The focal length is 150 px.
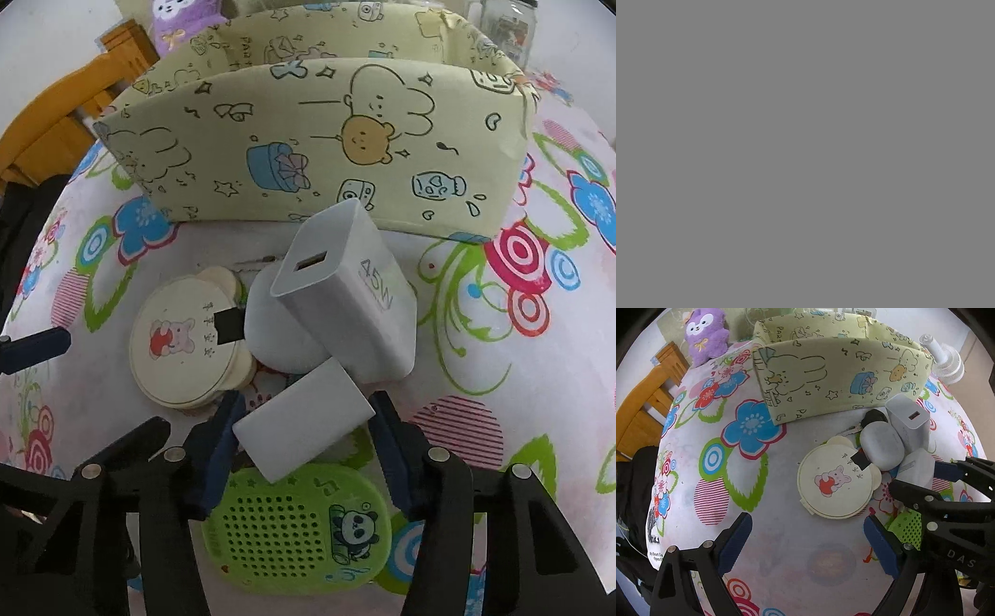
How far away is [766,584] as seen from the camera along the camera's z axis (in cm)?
11.2

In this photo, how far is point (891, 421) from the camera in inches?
5.04

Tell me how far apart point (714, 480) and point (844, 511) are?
14.5cm

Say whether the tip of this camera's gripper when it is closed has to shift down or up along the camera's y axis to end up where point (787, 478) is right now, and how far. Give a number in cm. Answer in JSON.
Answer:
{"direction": "up", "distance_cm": 3.0}

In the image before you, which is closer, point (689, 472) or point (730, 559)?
point (730, 559)

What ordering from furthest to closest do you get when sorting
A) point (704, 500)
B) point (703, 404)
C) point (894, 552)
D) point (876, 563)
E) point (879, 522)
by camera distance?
1. point (703, 404)
2. point (704, 500)
3. point (876, 563)
4. point (879, 522)
5. point (894, 552)

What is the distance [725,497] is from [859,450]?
153 millimetres

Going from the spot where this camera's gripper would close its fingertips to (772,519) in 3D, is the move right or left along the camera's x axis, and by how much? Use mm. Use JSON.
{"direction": "left", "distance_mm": 33}

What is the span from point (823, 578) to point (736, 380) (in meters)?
0.315

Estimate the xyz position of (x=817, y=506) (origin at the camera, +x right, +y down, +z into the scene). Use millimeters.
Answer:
(10, 30, 128)

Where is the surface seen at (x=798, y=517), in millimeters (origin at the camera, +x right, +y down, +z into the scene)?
(-8, 42, 132)

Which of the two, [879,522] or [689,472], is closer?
[879,522]

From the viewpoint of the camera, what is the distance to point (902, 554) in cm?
5.8

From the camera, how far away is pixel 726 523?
13.2 cm

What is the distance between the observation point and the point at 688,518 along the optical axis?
0.436 feet

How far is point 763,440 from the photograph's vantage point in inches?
6.20

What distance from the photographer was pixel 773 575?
11.6cm

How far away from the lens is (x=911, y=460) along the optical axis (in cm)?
11.2

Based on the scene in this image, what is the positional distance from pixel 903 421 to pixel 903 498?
6.5cm

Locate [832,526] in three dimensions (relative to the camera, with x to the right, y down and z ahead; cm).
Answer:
(2.4, 5.0, 12.9)

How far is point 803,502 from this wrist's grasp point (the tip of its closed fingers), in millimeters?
9

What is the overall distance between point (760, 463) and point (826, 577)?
13.6 centimetres

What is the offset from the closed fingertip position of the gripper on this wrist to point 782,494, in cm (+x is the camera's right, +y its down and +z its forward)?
(-2.3, -1.5, 0.9)

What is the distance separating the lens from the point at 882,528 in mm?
86

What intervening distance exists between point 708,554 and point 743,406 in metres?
0.187

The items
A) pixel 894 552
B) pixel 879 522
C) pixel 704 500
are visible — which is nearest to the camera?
pixel 894 552
